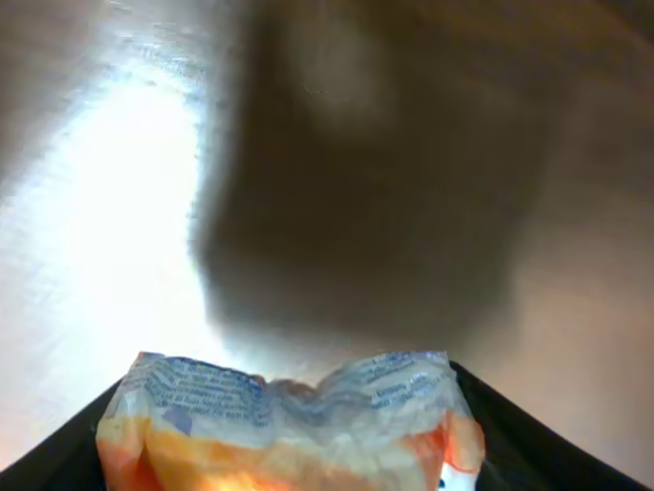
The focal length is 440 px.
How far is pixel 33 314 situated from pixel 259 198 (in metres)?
0.08

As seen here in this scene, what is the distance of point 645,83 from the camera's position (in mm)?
90

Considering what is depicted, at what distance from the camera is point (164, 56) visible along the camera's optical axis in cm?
8.2

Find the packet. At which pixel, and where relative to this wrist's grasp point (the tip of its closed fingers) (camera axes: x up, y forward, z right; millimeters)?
(285, 430), offset (5, -24, 4)

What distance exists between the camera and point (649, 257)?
112mm

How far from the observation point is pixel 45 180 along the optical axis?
0.10 metres

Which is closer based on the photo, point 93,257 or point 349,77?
point 349,77

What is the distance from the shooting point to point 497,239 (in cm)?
10.9

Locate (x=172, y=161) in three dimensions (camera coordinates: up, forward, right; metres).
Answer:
(0.018, 0.094, -0.034)

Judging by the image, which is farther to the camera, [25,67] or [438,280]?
[438,280]

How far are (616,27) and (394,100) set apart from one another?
0.04 metres

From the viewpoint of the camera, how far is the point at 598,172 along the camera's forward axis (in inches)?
3.94

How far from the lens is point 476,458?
0.07 meters

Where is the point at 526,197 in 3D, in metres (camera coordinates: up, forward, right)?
(0.011, 0.103, 0.044)

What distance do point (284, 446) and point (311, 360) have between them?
6.1 cm

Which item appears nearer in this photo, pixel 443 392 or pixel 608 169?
pixel 443 392

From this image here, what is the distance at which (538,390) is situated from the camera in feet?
0.45

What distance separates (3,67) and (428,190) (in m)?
0.09
